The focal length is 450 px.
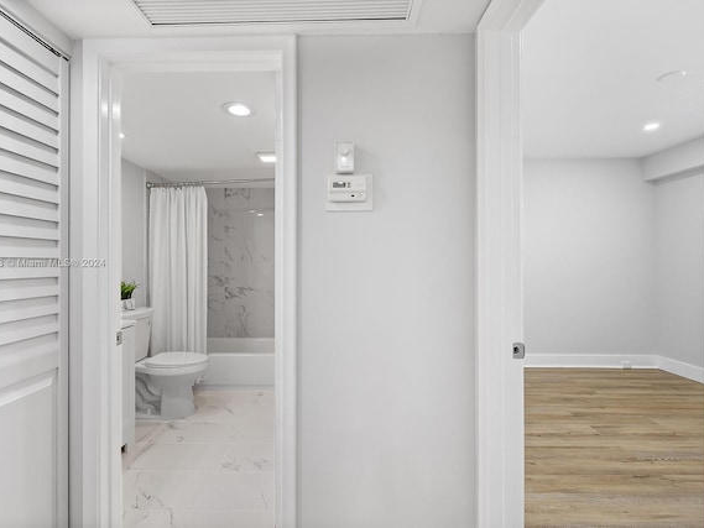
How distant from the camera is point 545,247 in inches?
210

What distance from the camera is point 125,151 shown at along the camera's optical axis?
371 cm

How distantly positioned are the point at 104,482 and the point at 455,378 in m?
1.42

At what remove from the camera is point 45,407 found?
5.20ft

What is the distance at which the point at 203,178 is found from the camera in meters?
4.91

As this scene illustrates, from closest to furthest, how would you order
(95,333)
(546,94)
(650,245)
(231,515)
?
(95,333)
(231,515)
(546,94)
(650,245)

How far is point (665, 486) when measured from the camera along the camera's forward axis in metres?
2.51

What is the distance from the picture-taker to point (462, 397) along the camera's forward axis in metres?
1.74

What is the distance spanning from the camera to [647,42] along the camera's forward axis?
251cm

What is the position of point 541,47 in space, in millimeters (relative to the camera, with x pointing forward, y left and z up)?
(2558, -1071, 1226)

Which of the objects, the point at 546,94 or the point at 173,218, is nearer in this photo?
the point at 546,94

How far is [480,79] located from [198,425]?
3014 mm

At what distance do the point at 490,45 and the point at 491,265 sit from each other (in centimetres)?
78

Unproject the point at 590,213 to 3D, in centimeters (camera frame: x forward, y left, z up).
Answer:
(530, -279, 59)

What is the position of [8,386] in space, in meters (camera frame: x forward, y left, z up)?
(1.42, 1.11, -0.40)

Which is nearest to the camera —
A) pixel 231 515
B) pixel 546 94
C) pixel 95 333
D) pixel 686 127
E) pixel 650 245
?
pixel 95 333

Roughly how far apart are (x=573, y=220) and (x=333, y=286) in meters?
4.50

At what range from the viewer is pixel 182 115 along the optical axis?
2.91 metres

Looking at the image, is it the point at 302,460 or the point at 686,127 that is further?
the point at 686,127

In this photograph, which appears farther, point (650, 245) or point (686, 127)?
point (650, 245)

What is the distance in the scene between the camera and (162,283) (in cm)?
439

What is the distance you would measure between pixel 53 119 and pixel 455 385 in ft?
5.91

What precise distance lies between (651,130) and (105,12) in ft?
14.8
